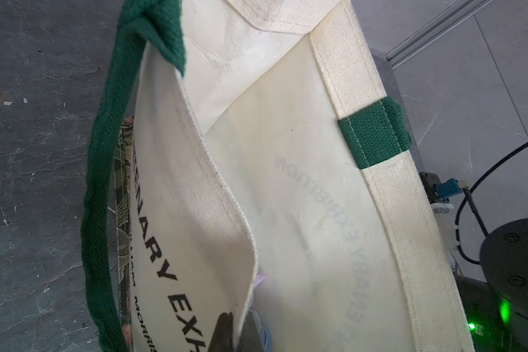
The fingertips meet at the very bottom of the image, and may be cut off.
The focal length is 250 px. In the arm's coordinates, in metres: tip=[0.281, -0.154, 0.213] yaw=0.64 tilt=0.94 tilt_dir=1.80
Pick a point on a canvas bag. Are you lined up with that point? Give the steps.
Canvas bag: at (275, 183)
Where the gripper would land if lowered vertically: (143, 307)
Gap right in the picture: about 0.088 m
Gap up in the picture: about 0.105 m
Picture right, in the arm's axes = (cos(yaw), sin(yaw)) = (cos(0.64), sin(0.64)) = (0.802, 0.597)
Picture up, in the arm's axes = (-sin(yaw), cos(yaw)) = (-0.597, 0.802)
Move = gap right * picture right + gap up * picture up = 0.088 * (0.802, 0.597) + 0.105 * (-0.597, 0.802) = (0.008, 0.137) m
New position = tip + move = (0.281, -0.154) + (0.008, 0.137) = (0.289, -0.017) m
Length of the move = sqrt(0.008^2 + 0.137^2) = 0.137 m
Lined up (within 0.02 m)? 0.137 >= 0.02, so no
